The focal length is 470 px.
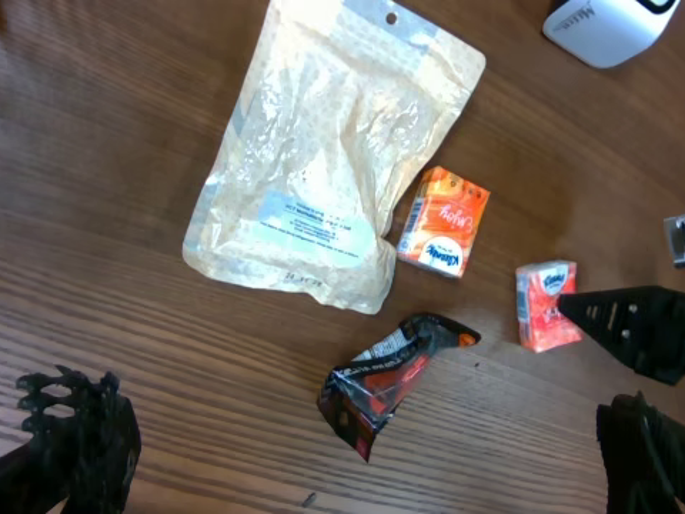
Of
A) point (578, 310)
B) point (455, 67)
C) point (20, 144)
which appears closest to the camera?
point (20, 144)

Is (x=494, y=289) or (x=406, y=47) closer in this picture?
(x=406, y=47)

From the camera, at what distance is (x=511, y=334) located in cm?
40.8

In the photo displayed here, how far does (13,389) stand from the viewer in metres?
0.293

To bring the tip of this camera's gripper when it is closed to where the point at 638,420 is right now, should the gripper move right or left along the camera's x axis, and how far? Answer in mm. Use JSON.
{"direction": "right", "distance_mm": 48}

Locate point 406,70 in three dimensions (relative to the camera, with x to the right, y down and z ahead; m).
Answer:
(0.047, -0.137, 0.338)

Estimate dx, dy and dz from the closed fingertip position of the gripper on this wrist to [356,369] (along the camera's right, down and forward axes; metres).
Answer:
(0.005, 0.048, 0.244)

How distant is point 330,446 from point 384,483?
0.061 meters

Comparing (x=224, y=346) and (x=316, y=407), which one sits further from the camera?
(x=316, y=407)

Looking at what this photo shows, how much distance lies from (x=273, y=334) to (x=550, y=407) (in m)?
0.276

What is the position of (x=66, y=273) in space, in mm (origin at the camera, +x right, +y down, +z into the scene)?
(-171, 10, 299)

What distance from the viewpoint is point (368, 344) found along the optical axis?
0.365 metres

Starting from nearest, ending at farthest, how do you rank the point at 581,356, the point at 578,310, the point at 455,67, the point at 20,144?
1. the point at 20,144
2. the point at 455,67
3. the point at 578,310
4. the point at 581,356

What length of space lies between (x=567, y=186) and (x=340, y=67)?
0.798 ft

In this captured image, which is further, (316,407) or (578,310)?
(578,310)

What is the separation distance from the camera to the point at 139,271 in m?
0.312

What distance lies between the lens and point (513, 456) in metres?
0.415

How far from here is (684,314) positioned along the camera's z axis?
30.8 cm

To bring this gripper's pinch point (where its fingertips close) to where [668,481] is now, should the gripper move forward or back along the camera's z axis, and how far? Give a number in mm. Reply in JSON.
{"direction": "back", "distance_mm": 24}

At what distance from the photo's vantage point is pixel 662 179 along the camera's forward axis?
461 millimetres

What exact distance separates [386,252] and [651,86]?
0.351 m

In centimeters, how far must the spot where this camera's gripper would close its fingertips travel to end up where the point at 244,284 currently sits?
23.8

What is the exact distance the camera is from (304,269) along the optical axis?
32.2cm

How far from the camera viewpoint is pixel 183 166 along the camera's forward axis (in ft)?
1.040

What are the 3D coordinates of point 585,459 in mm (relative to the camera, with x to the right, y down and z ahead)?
(244, 202, 444)

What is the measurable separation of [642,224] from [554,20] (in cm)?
22.4

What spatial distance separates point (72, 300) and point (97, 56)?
6.04 inches
